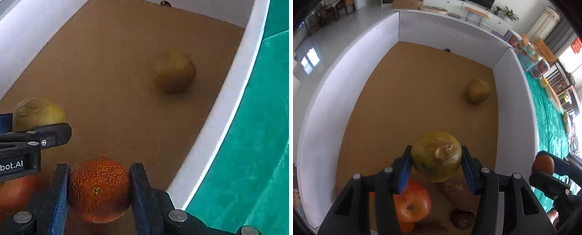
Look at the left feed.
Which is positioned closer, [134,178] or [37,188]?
[134,178]

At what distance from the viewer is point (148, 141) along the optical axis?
0.261m

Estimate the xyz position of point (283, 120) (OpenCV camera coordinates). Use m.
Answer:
(0.165, 0.005, 0.251)

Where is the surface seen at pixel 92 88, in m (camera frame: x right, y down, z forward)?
(-0.066, -0.037, 0.304)

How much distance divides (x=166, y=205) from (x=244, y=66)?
0.132 meters

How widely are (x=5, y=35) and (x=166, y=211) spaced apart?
31.5 cm

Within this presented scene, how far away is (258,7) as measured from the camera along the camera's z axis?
0.654 ft

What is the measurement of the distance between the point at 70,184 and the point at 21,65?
29.7 cm

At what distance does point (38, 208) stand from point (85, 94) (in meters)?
0.234

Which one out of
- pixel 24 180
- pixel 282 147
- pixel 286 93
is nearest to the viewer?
pixel 24 180

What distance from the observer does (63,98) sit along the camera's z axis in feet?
1.001

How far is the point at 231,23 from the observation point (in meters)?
0.316

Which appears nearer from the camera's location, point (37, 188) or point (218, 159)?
point (37, 188)

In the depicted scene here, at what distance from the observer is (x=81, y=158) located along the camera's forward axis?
264 mm

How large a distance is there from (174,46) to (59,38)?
0.186m

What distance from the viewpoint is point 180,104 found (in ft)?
0.903

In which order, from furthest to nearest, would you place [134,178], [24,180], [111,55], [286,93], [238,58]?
[111,55] → [286,93] → [24,180] → [238,58] → [134,178]

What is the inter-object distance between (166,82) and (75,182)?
0.594 ft

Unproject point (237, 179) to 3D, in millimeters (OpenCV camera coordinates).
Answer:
(99, 64, 234)

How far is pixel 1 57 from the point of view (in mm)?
291

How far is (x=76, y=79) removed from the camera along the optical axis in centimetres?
31.5

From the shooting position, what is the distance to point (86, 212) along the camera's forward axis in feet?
0.327
